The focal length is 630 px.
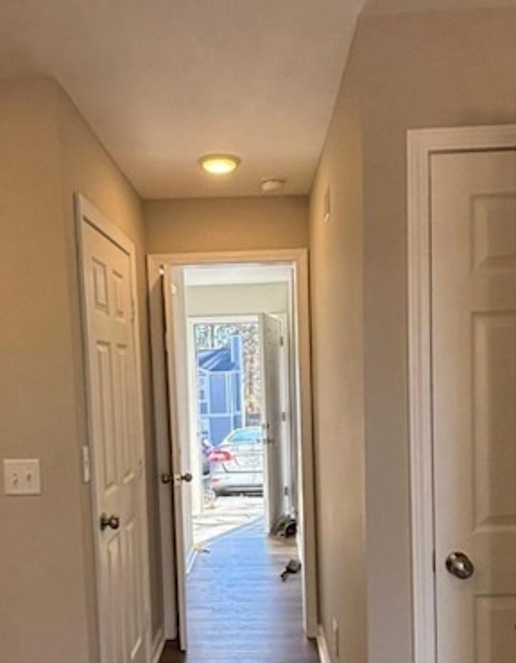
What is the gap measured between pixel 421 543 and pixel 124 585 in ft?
5.00

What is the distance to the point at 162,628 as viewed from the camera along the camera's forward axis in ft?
11.1

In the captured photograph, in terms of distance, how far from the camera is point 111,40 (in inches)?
75.4

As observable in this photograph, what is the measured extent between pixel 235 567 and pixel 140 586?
205cm

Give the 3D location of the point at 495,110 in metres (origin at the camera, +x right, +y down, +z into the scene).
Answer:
(0.63, -0.57, 1.80)

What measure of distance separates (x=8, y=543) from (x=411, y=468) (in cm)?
135

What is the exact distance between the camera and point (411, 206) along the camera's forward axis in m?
1.75

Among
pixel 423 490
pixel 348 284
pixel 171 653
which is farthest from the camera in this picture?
pixel 171 653

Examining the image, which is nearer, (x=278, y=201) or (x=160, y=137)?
(x=160, y=137)

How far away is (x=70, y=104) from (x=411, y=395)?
153cm

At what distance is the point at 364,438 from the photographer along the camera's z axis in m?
1.73

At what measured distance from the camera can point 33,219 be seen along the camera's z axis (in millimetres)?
2102

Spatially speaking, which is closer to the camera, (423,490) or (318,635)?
(423,490)

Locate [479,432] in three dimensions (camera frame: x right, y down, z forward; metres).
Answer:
(0.60, 0.29, 1.72)

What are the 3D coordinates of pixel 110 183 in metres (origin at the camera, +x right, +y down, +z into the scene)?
(-0.64, -0.61, 2.82)

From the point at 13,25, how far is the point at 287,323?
3.72 meters

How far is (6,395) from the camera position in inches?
81.2

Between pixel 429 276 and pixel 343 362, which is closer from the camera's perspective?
pixel 429 276

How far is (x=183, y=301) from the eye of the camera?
5.68m

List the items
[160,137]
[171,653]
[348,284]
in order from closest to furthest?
[348,284]
[160,137]
[171,653]

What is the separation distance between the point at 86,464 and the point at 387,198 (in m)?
1.32

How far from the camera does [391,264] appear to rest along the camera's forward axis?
174cm

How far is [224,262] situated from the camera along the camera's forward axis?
3608 millimetres
